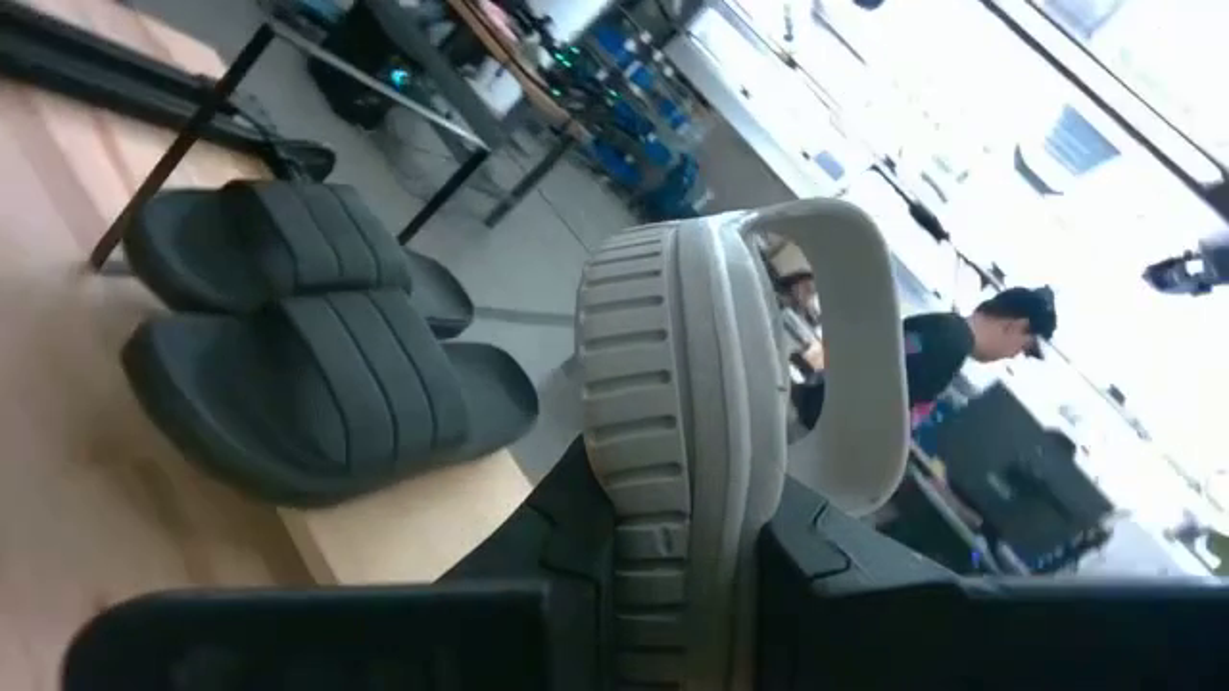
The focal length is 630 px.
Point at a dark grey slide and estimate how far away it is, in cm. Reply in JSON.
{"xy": [310, 394], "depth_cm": 29.3}
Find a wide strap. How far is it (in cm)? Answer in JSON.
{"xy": [394, 396], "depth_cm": 32.4}
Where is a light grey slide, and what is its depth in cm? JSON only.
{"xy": [680, 356], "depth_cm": 7.9}
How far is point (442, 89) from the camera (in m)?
3.300
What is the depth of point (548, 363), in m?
3.214
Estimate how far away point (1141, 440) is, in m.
3.514
